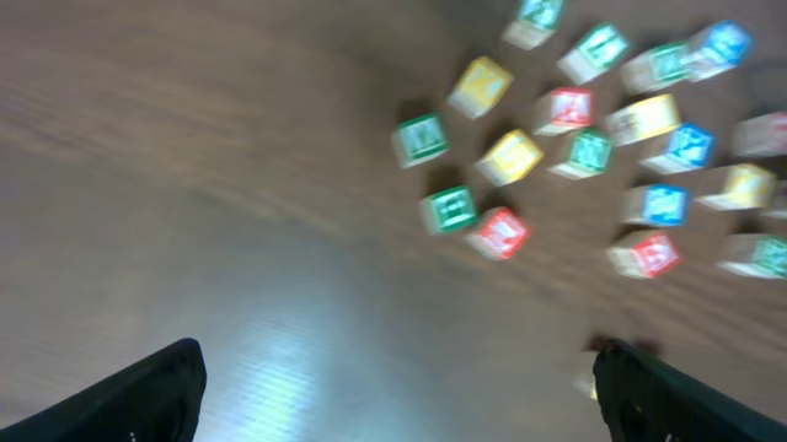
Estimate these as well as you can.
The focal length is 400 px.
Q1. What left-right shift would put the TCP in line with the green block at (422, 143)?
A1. 2.0 centimeters right

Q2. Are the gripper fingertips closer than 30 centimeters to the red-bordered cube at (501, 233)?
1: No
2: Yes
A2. 2

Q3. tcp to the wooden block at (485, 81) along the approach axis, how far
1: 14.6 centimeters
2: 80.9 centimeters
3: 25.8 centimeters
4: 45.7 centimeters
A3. 3

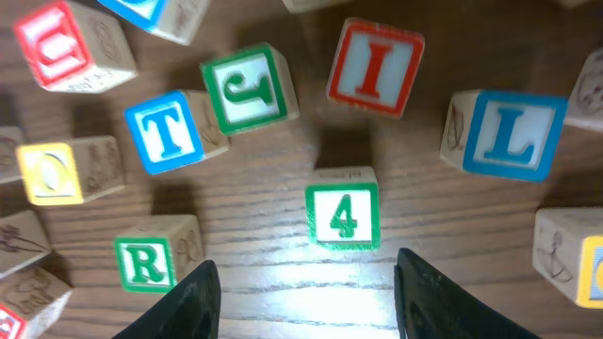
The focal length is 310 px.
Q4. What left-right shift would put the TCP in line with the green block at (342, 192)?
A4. 1.8 centimeters right

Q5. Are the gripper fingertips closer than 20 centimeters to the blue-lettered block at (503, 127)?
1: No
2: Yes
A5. 2

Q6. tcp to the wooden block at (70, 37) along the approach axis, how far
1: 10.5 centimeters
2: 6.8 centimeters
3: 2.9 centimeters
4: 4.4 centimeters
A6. 2

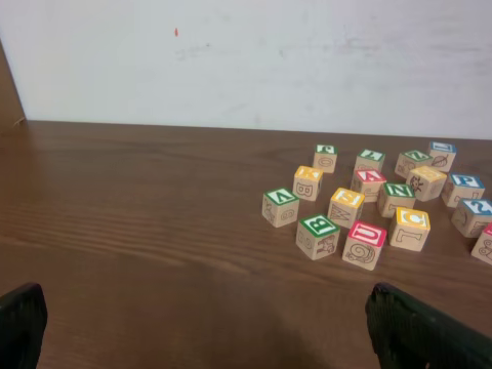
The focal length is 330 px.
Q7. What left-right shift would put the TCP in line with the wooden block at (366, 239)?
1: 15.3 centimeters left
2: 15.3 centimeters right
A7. 2

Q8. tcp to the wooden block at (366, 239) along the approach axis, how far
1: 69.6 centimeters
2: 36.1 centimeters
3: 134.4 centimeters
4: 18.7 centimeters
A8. 4

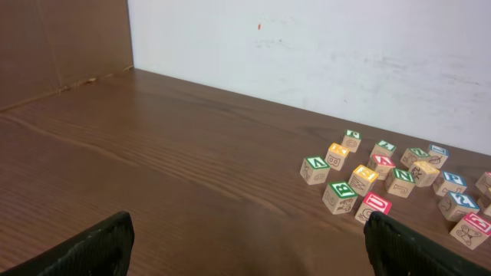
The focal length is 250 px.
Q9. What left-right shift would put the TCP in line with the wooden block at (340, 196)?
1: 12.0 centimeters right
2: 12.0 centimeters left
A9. 1

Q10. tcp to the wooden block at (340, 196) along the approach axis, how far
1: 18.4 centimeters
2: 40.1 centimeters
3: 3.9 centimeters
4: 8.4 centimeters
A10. 1

